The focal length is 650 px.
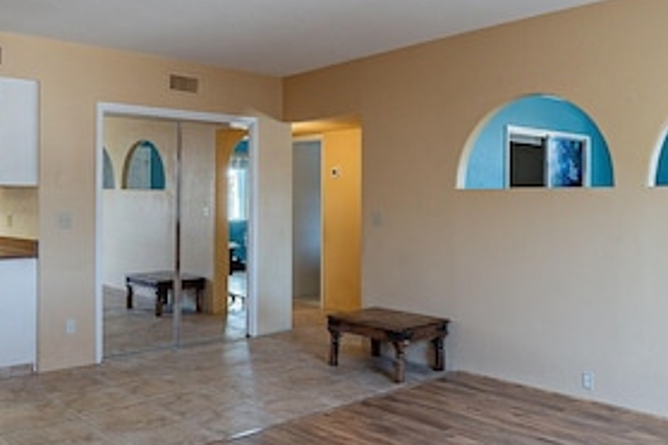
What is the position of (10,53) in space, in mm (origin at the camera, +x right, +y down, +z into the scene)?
(-2593, -1356, 5053)

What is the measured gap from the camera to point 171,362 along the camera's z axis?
5570 millimetres

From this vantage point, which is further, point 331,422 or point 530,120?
point 530,120

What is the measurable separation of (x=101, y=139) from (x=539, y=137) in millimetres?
4449

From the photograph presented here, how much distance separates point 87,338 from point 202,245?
1470 mm

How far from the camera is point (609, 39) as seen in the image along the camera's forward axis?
4384 millimetres

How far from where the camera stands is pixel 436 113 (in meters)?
5.43

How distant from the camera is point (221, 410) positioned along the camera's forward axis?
14.3 feet

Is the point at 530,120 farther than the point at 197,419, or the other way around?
the point at 530,120

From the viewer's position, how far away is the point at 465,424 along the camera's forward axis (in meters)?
4.13

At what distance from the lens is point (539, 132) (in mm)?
6933

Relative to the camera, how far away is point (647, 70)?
421 centimetres

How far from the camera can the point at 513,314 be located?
196 inches

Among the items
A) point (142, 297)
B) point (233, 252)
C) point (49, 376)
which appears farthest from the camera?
point (233, 252)

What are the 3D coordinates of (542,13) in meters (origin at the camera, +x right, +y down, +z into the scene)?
(1.50, -1.52, 4.68)

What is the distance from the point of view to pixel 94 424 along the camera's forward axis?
404 centimetres

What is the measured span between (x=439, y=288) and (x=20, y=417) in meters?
3.26

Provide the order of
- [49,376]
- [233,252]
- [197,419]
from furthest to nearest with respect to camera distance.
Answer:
[233,252]
[49,376]
[197,419]

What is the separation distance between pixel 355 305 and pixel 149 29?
4452 millimetres

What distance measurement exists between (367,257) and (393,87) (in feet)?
5.18

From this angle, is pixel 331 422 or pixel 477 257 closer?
pixel 331 422

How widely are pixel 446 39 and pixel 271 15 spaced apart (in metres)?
1.56

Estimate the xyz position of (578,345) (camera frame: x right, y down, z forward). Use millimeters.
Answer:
(1688, 847, 4630)
